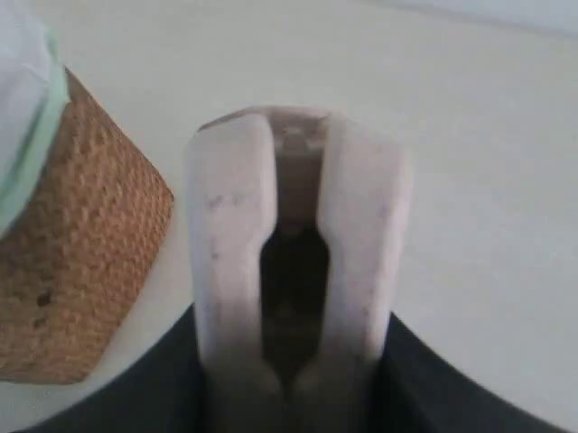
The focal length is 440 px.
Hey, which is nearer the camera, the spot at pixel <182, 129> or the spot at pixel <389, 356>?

From the camera's viewpoint, the closer of the spot at pixel <182, 129> and the spot at pixel <389, 356> is the spot at pixel <389, 356>.

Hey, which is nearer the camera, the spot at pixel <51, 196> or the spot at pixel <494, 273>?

From the camera's viewpoint, the closer of the spot at pixel <51, 196> and the spot at pixel <494, 273> is the spot at pixel <51, 196>.

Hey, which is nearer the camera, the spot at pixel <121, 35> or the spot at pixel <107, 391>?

From the camera's viewpoint, the closer of the spot at pixel <121, 35> and the spot at pixel <107, 391> is the spot at pixel <107, 391>.

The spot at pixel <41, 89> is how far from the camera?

The distance between the lens and the spot at pixel <41, 89> is 21.0 cm.

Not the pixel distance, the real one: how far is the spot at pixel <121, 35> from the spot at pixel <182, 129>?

The distance separating the spot at pixel <121, 35> and the spot at pixel <182, 129> is roughly 16.0 cm.

